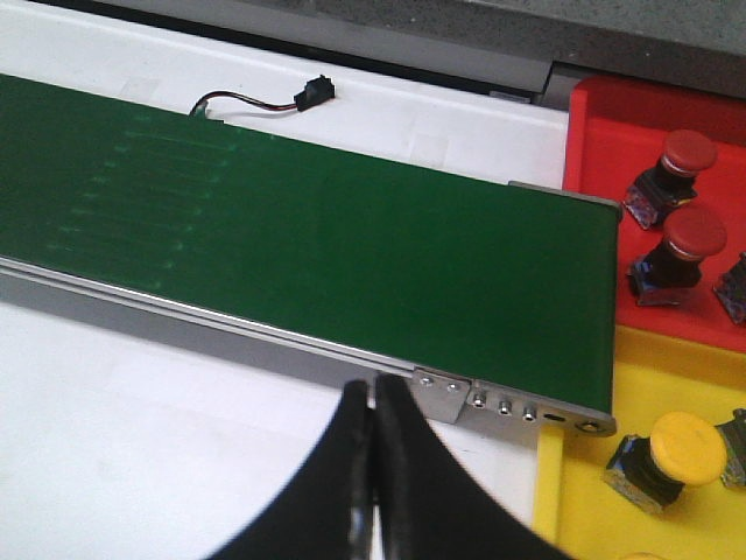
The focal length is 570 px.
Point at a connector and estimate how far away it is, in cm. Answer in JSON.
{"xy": [317, 92], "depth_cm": 53.9}
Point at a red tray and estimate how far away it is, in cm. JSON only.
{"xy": [623, 119], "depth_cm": 53.1}
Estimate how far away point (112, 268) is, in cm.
35.3
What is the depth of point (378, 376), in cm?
35.6
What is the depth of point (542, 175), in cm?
50.2
